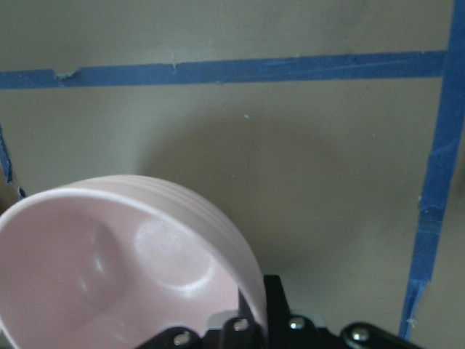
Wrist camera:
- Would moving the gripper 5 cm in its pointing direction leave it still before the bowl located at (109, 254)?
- No.
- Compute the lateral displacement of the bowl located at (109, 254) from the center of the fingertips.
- Left: 0.080 m.
